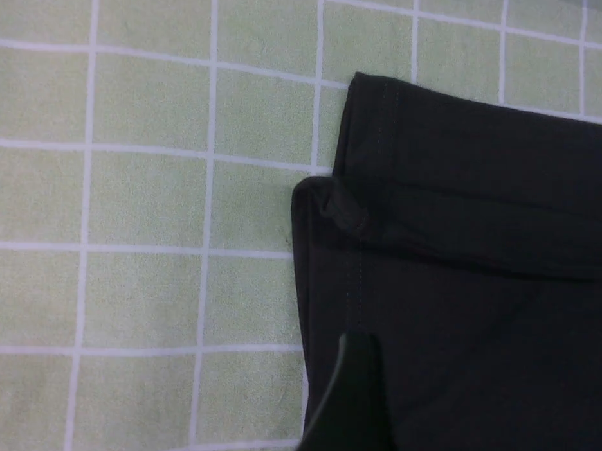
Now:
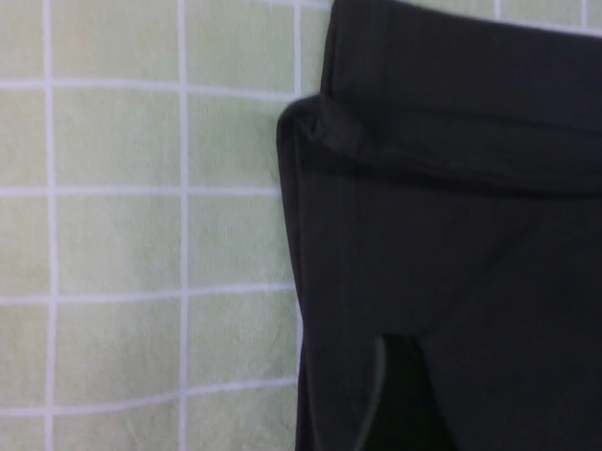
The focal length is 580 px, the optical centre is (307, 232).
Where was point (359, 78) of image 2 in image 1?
[373, 153]
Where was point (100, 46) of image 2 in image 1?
[138, 117]
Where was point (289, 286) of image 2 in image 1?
[297, 348]
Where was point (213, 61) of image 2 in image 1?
[239, 134]
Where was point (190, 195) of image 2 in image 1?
[210, 257]
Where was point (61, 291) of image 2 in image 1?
[85, 344]
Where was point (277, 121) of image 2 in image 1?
[293, 191]
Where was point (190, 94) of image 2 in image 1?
[216, 162]
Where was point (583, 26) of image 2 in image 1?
[581, 113]
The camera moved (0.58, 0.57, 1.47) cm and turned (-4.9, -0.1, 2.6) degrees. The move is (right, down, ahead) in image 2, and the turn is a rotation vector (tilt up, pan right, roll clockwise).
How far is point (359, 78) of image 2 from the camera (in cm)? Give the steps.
Same point in image 1: (373, 153)
Lens distortion: small
With the camera's turn undone = (373, 153) rotated by (4.9, 0.1, -2.6) degrees = (370, 99)
Disparity in y = 99 - 78 = 21 px
Pixels from centre = 99 - 232 = -133 px
Depth = (focal length * move down - pixels from centre * move ahead) / disparity = (580 * 0.57 - (-133) * 1.47) / 21 = (330.6 - (-195.51)) / 21 = 526.11 / 21 = 25.1 cm
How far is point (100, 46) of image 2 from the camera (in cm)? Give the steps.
Same point in image 1: (138, 117)
Lens distortion: small
With the camera's turn undone = (138, 117) rotated by (4.9, 0.1, -2.6) degrees = (129, 73)
Disparity in x = 129 - 100 = 29 px
Pixels from centre = 129 - 307 = -178 px
Depth = (focal length * move right - pixels from centre * move ahead) / disparity = (580 * 0.58 - (-178) * 1.47) / 29 = (336.4 - (-261.66)) / 29 = 598.06 / 29 = 20.6 cm
